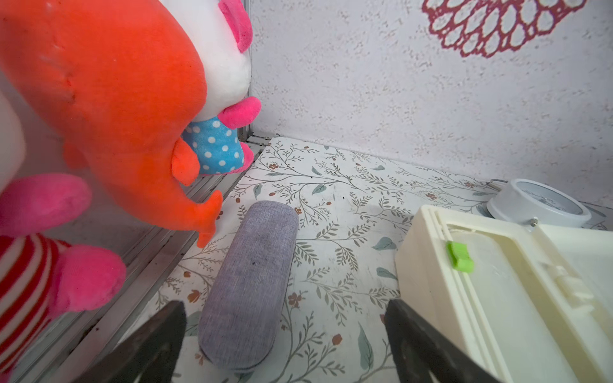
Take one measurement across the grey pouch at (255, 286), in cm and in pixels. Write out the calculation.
Actual size ~ 6.1 cm
Endpoints: (217, 273), (285, 297)
Size in the image = sqrt((285 - 217)**2 + (297 - 273)**2) = 72 px
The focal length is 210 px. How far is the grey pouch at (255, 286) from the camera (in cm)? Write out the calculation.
Distance = focal length * actual size / size in the image = 210 * 6.1 / 72 = 17.8 cm
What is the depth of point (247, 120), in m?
0.261
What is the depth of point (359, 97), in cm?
40.1
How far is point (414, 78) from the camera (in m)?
0.357
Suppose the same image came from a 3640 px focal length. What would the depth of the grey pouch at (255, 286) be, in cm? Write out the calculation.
Distance = focal length * actual size / size in the image = 3640 * 6.1 / 72 = 308.4 cm
